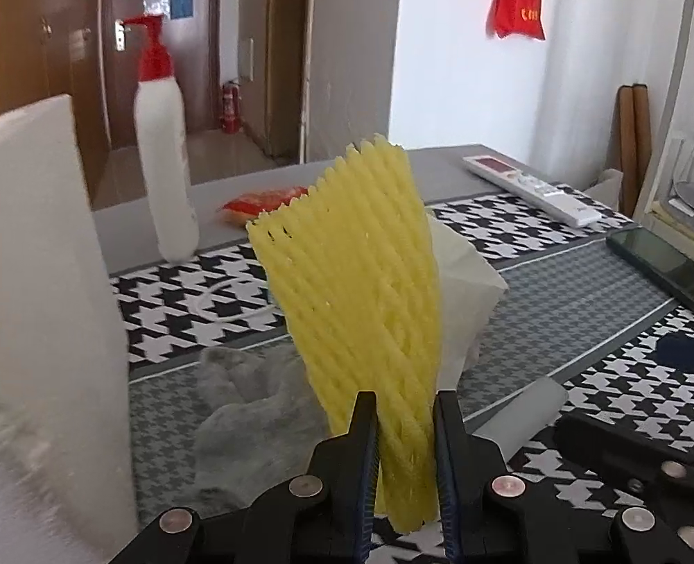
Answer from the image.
1. Depth of pixel 80,90 from the viewer (metres)? Reply in plain English.
I'd say 2.08 metres.
2. Depth of pixel 165,136 from the viewer (metres)? Reply in plain English.
I'd say 0.28 metres.
3. Depth of pixel 254,114 from the viewer (metres)? Reply in plain English.
I'd say 2.99 metres.
4. Depth of pixel 602,116 from the viewer (metres)? Reply in plain English.
I'd say 1.76 metres.
5. Depth of pixel 603,424 from the viewer (metres)? Reply in plain English.
I'd say 0.11 metres.
